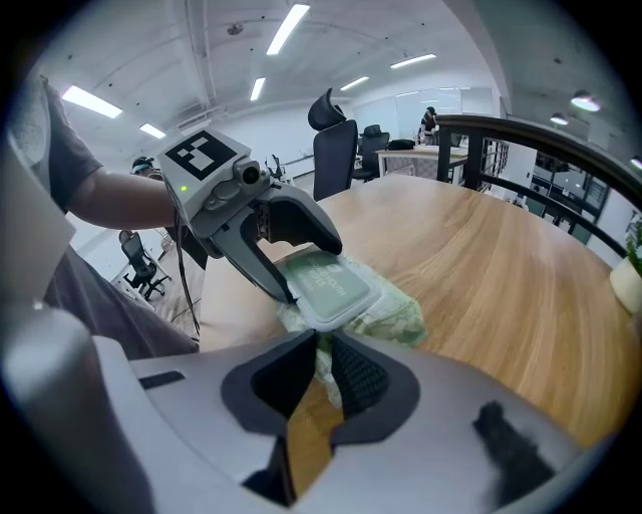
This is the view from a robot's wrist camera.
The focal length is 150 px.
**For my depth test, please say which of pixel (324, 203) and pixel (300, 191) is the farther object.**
pixel (324, 203)

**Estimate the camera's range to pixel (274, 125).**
405.7 centimeters

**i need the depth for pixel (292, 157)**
480.5 centimeters

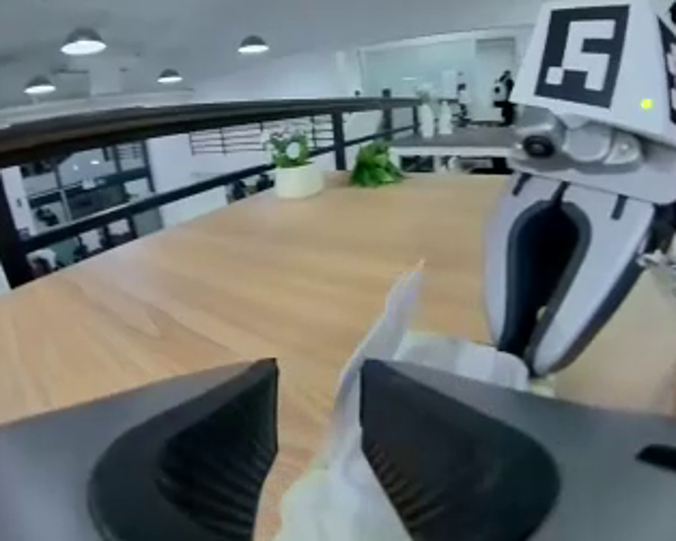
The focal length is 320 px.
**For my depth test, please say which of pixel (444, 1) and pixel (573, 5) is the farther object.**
pixel (444, 1)

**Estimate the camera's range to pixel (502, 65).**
438.5 centimeters

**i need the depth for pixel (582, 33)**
11.5 centimeters

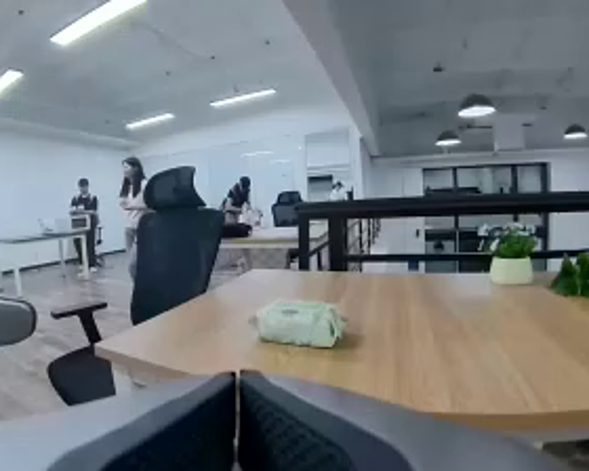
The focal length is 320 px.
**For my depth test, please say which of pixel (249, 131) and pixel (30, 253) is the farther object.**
pixel (249, 131)

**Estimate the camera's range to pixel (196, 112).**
593.6 centimeters

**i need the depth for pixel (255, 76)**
538.6 centimeters

